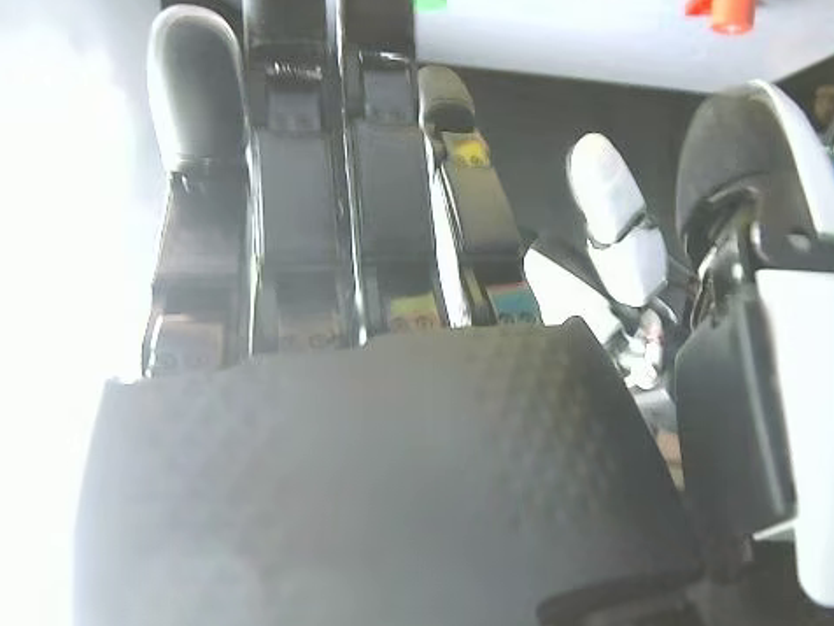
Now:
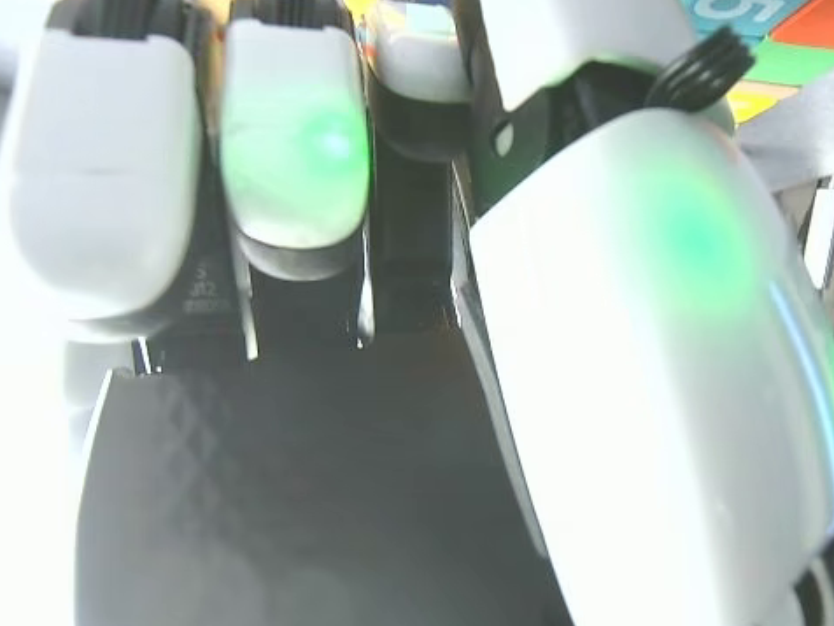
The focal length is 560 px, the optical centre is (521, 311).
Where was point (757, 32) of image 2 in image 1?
out of view
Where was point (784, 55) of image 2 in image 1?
out of view
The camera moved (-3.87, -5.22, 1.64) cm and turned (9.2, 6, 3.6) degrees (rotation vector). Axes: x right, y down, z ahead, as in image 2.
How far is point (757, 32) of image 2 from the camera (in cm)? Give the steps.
Same point in image 1: out of view, so can't triangulate
Estimated depth ≈ 15.0 cm
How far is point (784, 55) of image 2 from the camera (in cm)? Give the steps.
Same point in image 1: out of view, so can't triangulate
Estimated depth ≈ 16.3 cm
